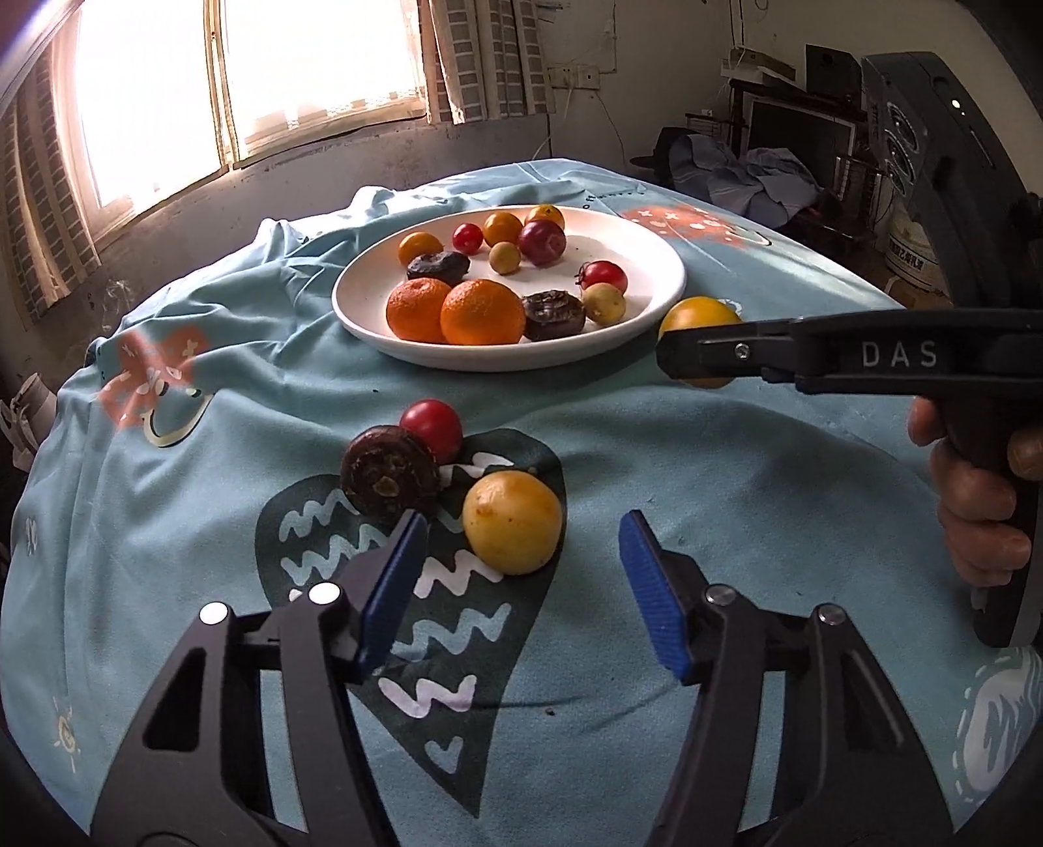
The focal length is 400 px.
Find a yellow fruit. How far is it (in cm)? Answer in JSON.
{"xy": [512, 518], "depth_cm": 12.9}
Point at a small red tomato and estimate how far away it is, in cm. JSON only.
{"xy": [432, 421], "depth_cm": 17.1}
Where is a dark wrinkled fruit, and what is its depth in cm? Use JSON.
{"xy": [389, 472], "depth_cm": 14.7}
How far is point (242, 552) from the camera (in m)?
0.146
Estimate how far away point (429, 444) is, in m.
0.167
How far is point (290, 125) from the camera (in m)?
0.690
